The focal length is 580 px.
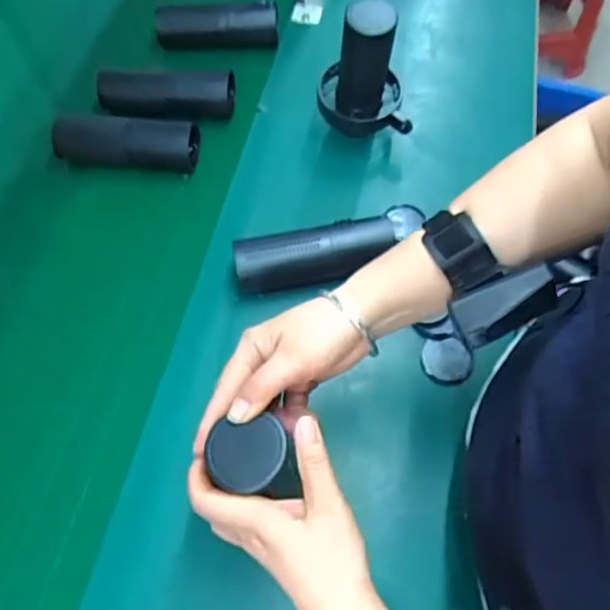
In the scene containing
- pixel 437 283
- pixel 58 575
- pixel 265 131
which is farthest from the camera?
pixel 58 575

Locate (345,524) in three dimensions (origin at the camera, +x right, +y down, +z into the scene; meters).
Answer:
(0.024, 0.129, 0.359)

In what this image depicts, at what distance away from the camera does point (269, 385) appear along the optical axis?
38.3 cm

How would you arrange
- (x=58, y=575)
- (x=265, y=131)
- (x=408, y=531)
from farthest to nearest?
(x=58, y=575), (x=265, y=131), (x=408, y=531)

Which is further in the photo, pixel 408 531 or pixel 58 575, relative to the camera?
pixel 58 575

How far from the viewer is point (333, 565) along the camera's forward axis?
1.143 ft

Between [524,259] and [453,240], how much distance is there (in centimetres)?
4.9

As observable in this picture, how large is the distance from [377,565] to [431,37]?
2.193 feet

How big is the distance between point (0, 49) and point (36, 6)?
0.110 meters

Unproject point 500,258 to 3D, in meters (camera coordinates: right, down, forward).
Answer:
(0.131, -0.031, 0.387)

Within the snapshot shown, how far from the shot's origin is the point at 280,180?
0.763 metres

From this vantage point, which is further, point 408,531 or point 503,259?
point 408,531

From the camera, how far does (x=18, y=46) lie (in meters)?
1.041

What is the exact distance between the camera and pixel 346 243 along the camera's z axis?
0.582 meters

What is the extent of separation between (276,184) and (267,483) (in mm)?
479

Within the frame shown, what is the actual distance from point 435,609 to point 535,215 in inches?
13.52

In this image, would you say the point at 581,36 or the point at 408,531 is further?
the point at 581,36

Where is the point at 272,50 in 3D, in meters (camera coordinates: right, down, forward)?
(-0.045, -0.362, 0.800)

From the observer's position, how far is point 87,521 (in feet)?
2.928

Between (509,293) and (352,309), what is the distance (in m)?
0.103

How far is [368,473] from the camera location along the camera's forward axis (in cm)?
54.7

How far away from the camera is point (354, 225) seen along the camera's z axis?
592 mm

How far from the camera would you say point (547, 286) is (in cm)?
36.9
